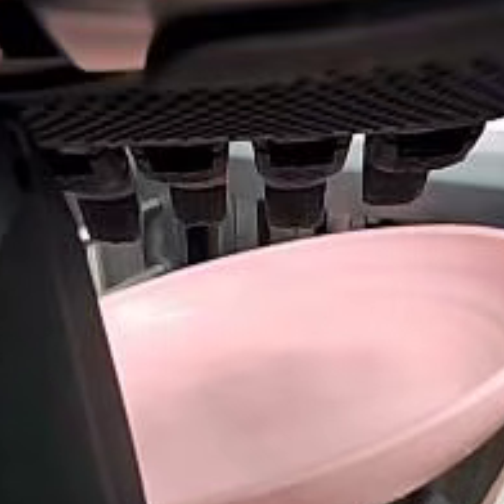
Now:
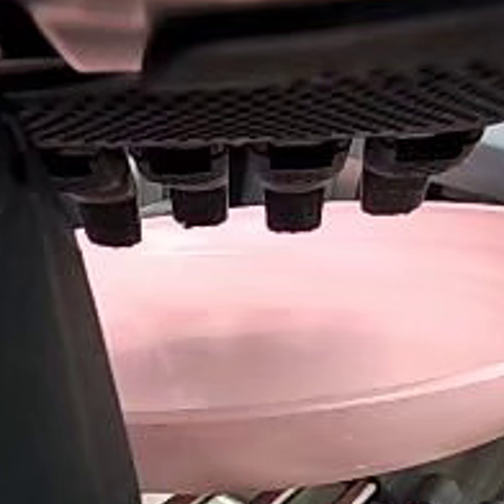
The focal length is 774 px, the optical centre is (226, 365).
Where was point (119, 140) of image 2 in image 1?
on the gripper
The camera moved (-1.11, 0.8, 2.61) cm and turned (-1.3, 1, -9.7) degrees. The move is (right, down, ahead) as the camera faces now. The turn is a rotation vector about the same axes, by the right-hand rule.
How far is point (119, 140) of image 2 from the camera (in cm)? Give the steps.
Match in image 1: it moves with the camera, so can't triangulate
Estimated depth ≈ 8.0 cm
